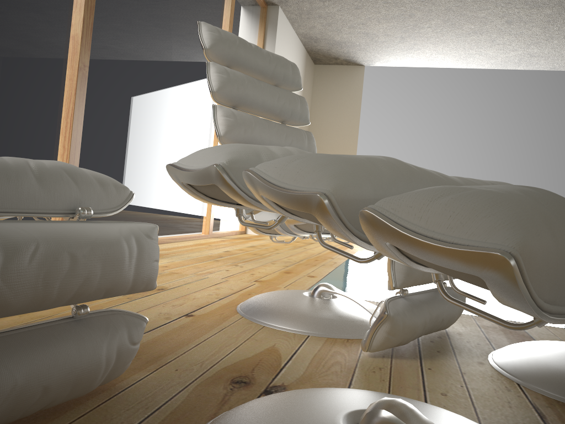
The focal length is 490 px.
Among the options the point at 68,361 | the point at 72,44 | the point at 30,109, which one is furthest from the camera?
the point at 72,44

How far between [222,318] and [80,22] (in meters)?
1.75

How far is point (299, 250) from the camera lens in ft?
12.8

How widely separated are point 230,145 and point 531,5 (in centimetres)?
502

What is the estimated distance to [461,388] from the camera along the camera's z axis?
3.48 feet

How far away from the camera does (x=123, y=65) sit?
9.21 ft

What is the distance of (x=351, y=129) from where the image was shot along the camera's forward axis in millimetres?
7075

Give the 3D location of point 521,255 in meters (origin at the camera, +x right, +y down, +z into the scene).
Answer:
(0.14, 0.04, 0.29)

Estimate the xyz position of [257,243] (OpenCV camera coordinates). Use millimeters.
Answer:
(-213, 393, 4140)

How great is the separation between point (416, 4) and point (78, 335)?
16.1 feet

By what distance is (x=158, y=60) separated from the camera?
3.18 meters

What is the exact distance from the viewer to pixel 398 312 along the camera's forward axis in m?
1.22

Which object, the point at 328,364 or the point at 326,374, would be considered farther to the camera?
the point at 328,364

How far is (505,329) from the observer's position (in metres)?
1.70

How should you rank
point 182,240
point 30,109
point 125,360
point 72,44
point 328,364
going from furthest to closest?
point 182,240 > point 72,44 > point 30,109 > point 328,364 > point 125,360

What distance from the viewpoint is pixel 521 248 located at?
0.29m

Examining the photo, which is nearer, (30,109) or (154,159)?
(30,109)

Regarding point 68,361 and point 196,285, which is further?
point 196,285

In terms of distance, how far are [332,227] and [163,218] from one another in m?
3.15

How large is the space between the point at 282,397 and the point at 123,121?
7.83 feet

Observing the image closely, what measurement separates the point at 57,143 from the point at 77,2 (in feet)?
2.29

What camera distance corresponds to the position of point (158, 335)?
123 cm

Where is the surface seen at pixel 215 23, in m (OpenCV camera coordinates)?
(-0.55, -1.42, 4.00)
